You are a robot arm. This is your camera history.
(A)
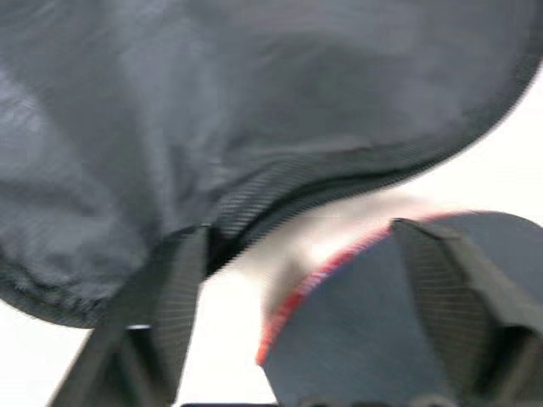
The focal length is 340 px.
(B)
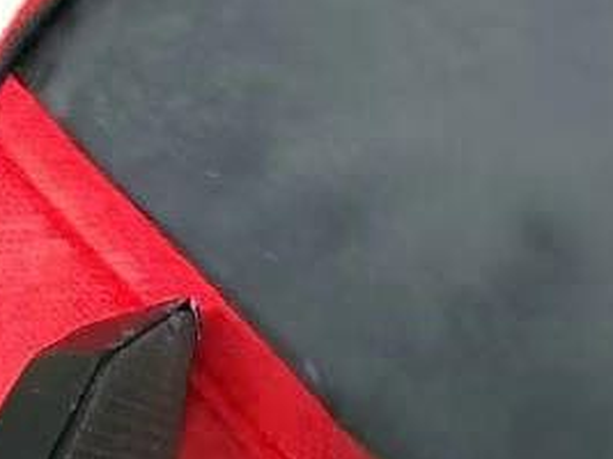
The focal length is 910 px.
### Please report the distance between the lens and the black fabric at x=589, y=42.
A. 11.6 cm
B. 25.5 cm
A

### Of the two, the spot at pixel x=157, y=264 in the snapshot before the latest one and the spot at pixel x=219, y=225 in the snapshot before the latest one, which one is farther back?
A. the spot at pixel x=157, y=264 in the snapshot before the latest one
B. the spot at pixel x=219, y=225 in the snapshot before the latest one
B

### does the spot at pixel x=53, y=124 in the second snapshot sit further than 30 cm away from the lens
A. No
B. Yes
A

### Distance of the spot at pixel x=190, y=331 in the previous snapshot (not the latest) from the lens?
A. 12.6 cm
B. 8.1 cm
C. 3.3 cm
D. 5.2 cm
B

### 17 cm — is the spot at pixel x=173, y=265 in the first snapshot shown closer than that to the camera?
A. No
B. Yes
B

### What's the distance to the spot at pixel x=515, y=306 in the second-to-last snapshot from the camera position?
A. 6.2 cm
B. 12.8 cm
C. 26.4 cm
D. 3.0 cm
A

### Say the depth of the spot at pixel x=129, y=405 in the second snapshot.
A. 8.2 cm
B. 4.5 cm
A

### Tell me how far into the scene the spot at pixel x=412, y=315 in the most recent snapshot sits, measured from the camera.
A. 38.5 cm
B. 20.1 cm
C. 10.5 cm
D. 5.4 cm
C

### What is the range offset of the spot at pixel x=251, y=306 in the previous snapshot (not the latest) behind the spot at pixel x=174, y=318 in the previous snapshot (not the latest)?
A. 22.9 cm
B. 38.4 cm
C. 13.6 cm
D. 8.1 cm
D

